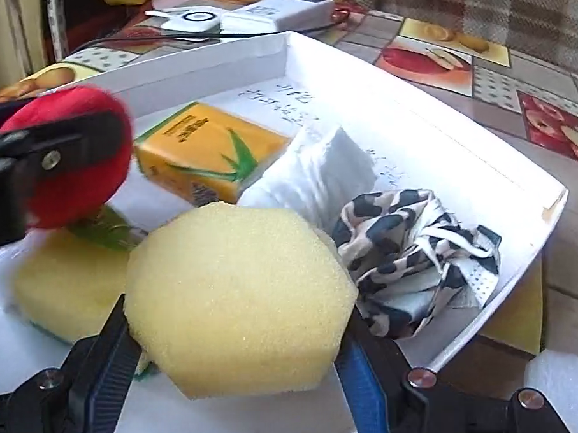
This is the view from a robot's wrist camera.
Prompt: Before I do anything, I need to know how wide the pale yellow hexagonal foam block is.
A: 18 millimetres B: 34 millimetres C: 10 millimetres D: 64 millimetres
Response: D

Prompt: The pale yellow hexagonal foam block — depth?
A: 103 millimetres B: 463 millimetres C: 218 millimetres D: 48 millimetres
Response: A

